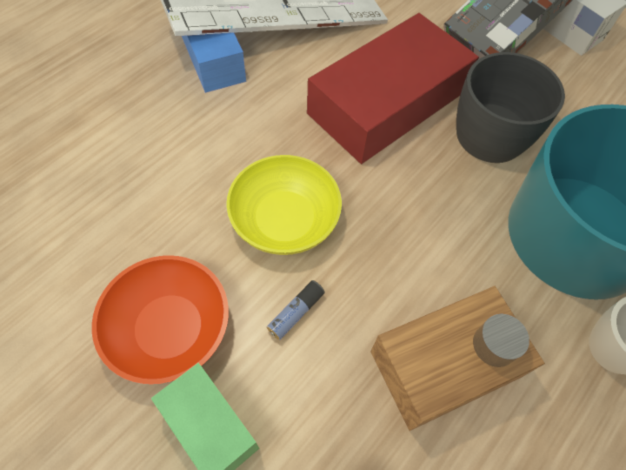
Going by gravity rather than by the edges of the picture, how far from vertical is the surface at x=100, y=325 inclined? 25 degrees
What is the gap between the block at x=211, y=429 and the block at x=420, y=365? 9.8 cm
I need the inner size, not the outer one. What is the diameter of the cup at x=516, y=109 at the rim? 7.5 cm
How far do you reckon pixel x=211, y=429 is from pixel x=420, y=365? 13.8 cm
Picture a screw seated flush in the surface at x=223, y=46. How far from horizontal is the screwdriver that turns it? 90 degrees
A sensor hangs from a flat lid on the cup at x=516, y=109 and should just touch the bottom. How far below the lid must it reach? 5.4 cm
